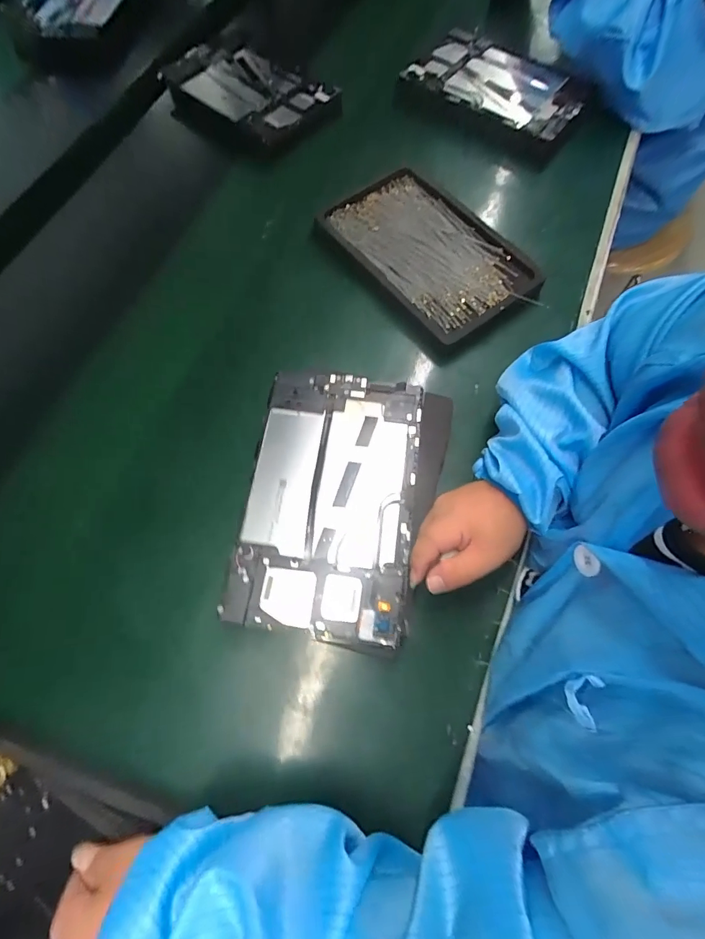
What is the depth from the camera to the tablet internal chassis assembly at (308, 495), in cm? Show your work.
Opposite edges: (364, 377), (313, 638)
True span parallel to the image plane ≈ 23.8 cm
Span in the image = √((364 - 313)² + (638 - 377)²) = 266 px
Focal length ≈ 430 px
Depth = focal length · true span / span in the image = 430 · 23.8 / 266 = 38.5 cm
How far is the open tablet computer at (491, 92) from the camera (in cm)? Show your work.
Opposite edges: (429, 52), (577, 116)
True span parallel to the image plane ≈ 22.7 cm
Span in the image = √((577 - 429)² + (116 - 52)²) = 161 px
Depth = focal length · true span / span in the image = 430 · 22.7 / 161 = 60.6 cm
